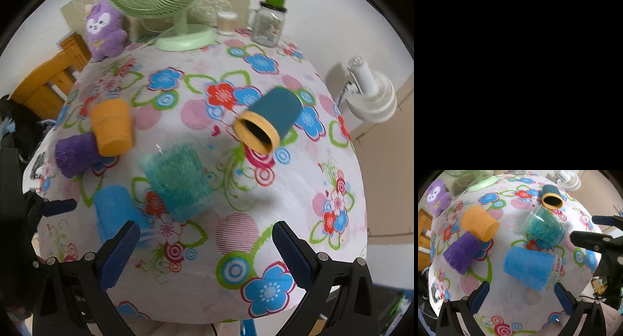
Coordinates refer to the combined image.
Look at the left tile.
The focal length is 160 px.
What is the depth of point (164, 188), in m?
0.159
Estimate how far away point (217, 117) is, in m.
0.241
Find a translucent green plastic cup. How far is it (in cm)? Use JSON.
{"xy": [179, 184], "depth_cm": 15.7}
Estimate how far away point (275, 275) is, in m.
0.177
